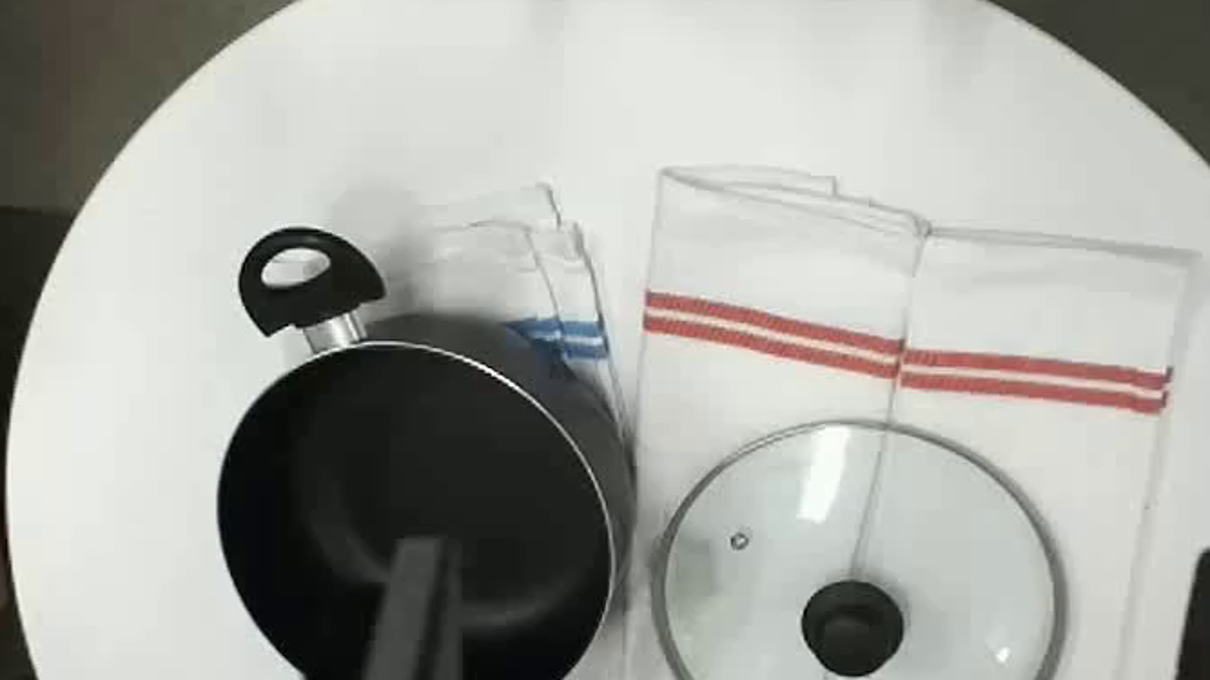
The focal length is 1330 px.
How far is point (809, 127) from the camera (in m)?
0.740
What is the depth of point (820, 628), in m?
0.796
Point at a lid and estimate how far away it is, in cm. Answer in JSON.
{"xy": [855, 621], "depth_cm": 78.4}
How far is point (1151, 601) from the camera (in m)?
0.786
